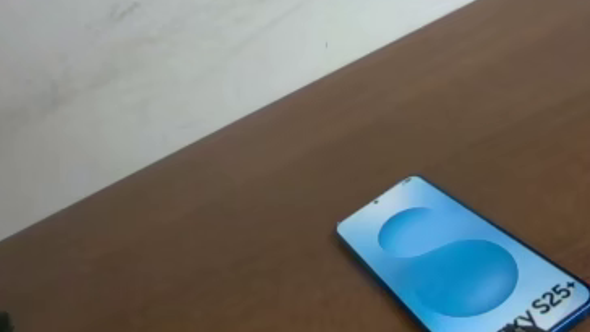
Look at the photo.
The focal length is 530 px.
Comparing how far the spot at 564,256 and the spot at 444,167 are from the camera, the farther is the spot at 444,167.
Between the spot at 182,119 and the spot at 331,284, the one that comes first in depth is the spot at 331,284.
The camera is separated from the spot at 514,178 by 360mm.
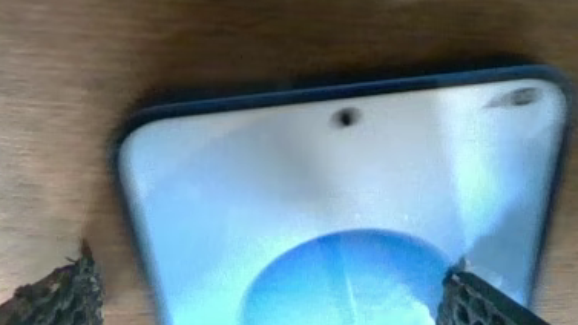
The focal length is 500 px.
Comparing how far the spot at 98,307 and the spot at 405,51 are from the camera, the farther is the spot at 98,307.
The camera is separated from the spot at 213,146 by 87mm.
